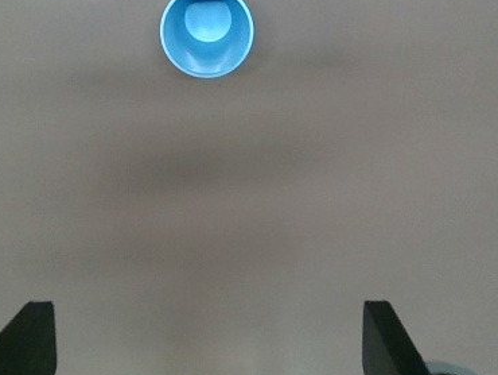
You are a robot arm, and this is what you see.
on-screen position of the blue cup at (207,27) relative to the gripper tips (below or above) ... above
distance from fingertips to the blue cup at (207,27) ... 39 cm
